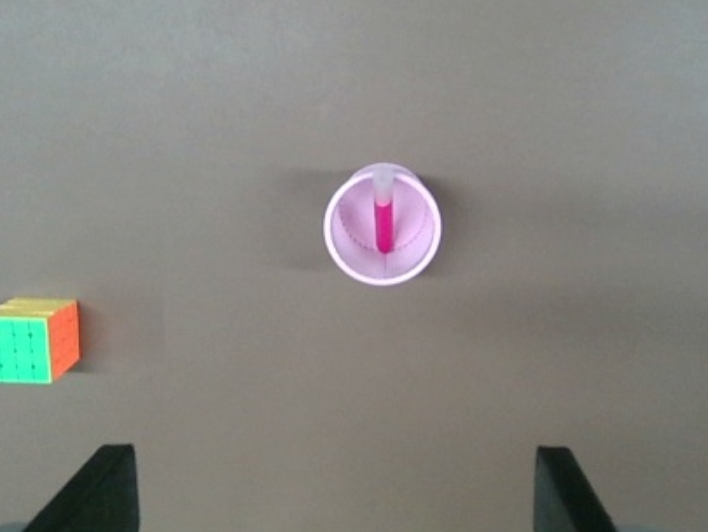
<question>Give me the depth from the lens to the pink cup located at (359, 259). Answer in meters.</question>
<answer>0.569 m.</answer>
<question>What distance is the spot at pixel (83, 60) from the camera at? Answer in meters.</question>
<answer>Roughly 0.598 m.</answer>
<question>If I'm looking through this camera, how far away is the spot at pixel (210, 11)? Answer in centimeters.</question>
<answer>Roughly 58.3 cm from the viewpoint.</answer>
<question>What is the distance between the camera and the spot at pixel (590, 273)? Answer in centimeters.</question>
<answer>62.3 cm.</answer>
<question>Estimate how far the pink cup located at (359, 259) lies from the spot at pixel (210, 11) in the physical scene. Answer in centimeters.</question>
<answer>I get 25.2 cm.</answer>
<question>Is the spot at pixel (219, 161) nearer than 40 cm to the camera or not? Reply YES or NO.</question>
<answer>NO.</answer>
